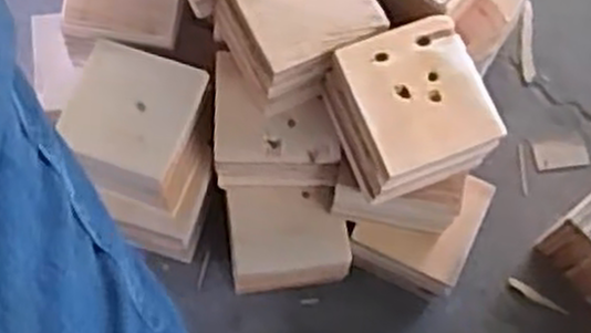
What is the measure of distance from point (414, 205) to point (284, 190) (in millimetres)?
111

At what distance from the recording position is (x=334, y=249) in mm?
683

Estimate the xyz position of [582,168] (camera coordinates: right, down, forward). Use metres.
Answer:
(0.258, 0.002, 0.800)

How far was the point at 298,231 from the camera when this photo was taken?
0.688 m

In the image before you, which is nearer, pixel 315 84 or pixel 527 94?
pixel 315 84

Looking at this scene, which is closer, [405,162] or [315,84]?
[405,162]

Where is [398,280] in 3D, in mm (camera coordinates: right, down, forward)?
(87, 96, 744)

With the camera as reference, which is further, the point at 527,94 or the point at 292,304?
the point at 527,94

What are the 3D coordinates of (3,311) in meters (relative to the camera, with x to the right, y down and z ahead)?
(-0.086, 0.043, 0.257)

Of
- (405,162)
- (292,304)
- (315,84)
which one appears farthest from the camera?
(292,304)

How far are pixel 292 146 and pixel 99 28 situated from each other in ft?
0.559

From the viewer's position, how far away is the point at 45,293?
26.4cm

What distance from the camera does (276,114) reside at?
635mm

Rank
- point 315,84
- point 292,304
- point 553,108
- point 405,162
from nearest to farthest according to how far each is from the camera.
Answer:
1. point 405,162
2. point 315,84
3. point 292,304
4. point 553,108

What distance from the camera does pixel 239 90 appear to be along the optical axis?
25.11 inches

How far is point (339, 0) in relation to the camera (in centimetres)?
58.5

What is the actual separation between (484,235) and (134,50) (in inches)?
13.41

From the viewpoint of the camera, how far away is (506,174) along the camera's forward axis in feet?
2.571

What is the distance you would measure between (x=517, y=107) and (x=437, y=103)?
0.281m

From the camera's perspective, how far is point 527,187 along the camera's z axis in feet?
2.599

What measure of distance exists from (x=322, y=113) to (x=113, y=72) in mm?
156

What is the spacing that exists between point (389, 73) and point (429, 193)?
0.106 meters

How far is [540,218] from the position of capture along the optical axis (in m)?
0.779
